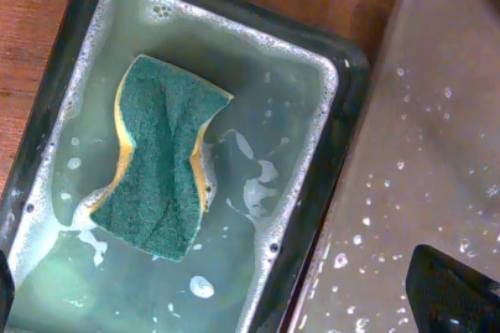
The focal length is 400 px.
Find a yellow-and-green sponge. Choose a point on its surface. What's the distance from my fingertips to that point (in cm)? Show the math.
Where the fingertips would meet: pixel (212, 271), depth ≈ 9.5 cm
Yellow-and-green sponge: pixel (163, 154), depth ≈ 25.0 cm
Forward = object depth − fingertip depth = 25.0 − 9.5 = 15.5 cm
Right of the fingertips ≈ -3.2 cm
Down from the fingertips ≈ -1.8 cm
Straight-line distance = √(forward² + right² + down²) = √(15.5² + (-3.2)² + (-1.8)²) = 15.9 cm
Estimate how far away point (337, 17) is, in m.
0.289
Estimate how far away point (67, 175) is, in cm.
27.0
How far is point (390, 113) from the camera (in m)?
0.293
